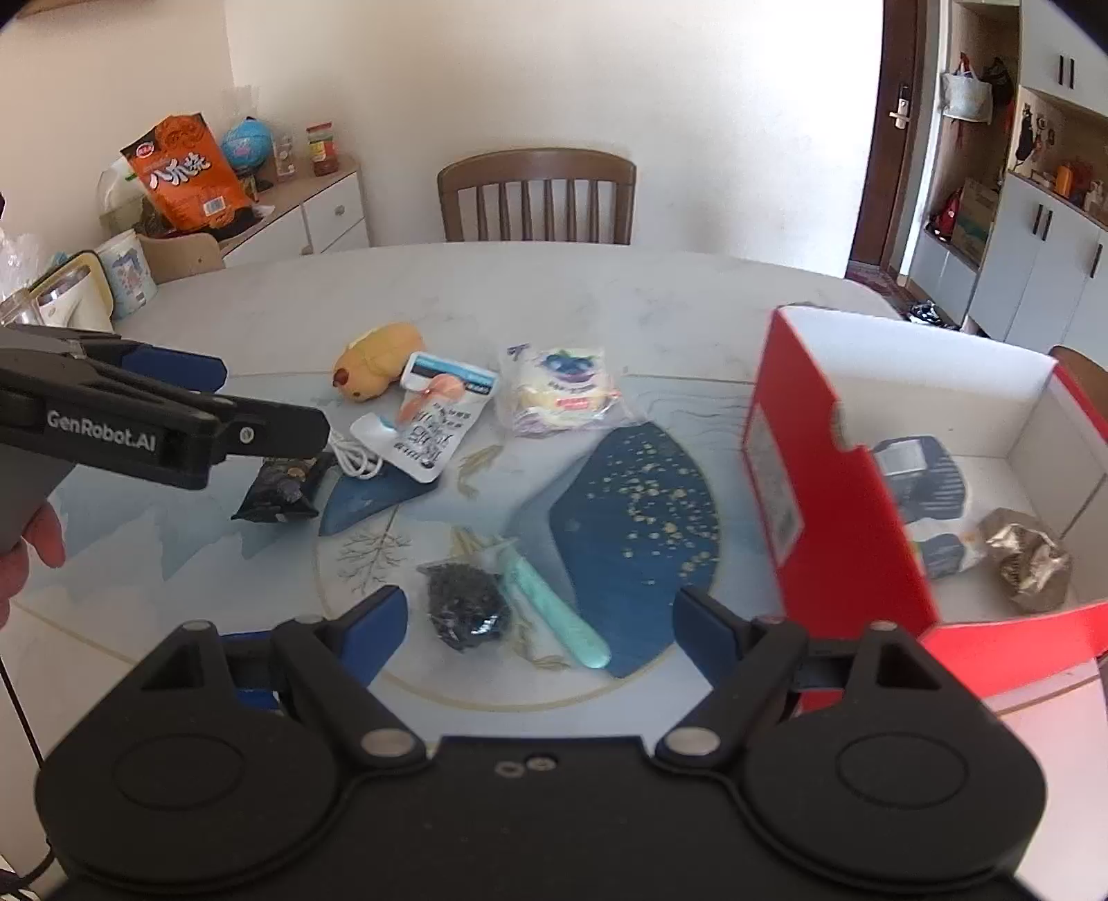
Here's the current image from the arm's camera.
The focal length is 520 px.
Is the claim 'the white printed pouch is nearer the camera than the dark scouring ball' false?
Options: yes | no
yes
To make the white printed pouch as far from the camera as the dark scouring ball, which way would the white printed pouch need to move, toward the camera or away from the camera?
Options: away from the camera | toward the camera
toward the camera
